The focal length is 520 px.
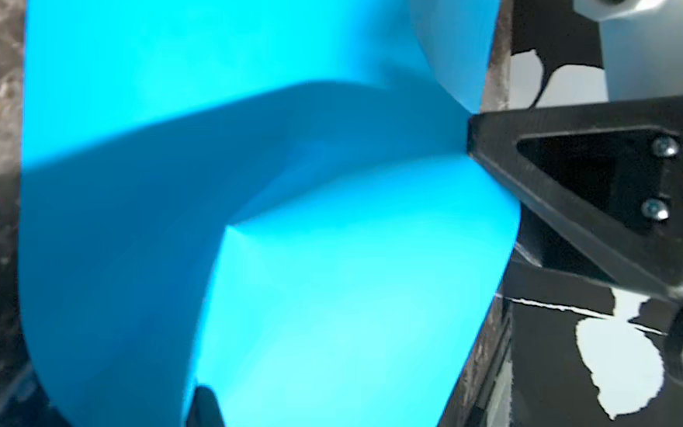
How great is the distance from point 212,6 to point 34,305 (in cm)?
8.2

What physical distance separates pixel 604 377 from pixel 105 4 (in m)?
0.746

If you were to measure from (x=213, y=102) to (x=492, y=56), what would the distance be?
0.447 metres

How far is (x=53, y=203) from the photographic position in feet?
0.305

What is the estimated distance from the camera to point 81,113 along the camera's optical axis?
0.096 metres

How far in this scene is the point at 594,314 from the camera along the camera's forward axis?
28.71 inches

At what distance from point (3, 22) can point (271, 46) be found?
9.1cm

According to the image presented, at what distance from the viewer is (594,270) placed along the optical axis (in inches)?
9.31

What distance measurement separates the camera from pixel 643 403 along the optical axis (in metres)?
0.732

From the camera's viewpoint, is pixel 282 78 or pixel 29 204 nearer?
pixel 29 204

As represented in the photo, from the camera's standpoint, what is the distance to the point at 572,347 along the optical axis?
747mm

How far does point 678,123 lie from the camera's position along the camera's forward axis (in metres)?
0.206

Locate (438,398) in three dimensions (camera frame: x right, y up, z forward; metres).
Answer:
(0.028, -0.056, 0.208)

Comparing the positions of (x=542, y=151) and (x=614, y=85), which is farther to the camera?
(x=614, y=85)

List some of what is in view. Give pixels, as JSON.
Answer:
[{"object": "paper", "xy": [328, 310]}]

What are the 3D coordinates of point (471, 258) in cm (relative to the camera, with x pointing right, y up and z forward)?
(3.8, -1.2, 19.3)

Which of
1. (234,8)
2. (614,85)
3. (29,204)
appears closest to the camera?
(29,204)

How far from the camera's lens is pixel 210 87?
0.434 feet
